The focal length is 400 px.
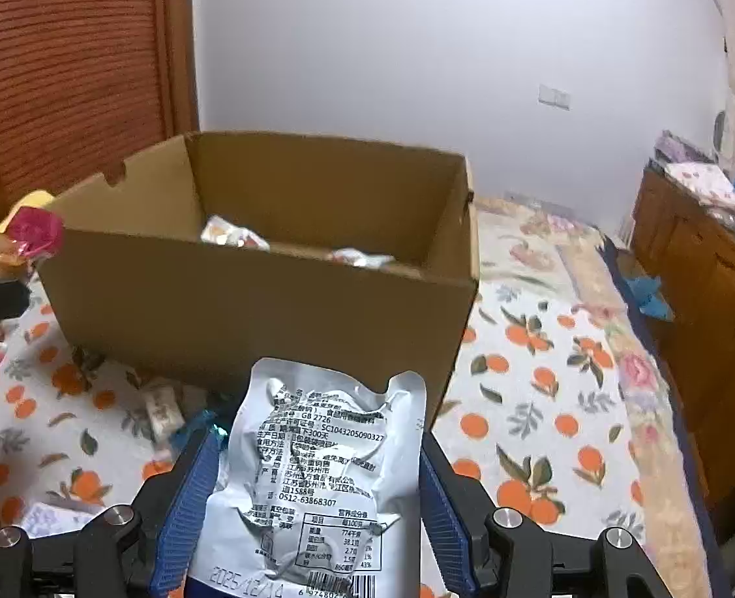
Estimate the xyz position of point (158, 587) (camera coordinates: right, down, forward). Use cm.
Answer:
(-3.6, 5.2, 5.1)

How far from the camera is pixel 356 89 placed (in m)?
1.862

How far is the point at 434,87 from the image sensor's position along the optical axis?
5.853 feet

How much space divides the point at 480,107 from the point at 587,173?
0.660 metres

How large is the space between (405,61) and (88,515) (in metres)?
2.070

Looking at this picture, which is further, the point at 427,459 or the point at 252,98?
the point at 252,98

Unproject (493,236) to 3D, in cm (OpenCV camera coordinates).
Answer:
(38.5, -19.4, 117.3)

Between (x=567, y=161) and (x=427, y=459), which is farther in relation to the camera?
(x=567, y=161)

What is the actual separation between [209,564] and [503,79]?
210.1cm

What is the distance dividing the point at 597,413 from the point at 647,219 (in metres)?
1.942

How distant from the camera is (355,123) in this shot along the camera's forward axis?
6.461ft

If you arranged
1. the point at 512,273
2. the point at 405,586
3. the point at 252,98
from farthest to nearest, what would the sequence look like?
the point at 252,98
the point at 512,273
the point at 405,586

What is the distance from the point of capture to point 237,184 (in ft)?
1.347

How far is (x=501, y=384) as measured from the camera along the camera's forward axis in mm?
289

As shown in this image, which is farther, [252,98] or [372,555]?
[252,98]

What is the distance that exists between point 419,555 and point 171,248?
0.574 ft

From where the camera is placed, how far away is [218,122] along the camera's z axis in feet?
6.792

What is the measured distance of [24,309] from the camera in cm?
13.2

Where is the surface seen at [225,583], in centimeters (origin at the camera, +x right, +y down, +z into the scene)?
(-3.4, 7.3, 7.9)

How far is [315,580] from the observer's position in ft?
0.267

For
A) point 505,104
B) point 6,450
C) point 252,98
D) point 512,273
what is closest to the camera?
point 6,450

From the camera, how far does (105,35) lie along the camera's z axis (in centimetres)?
75.2

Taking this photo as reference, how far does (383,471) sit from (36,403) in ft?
0.921
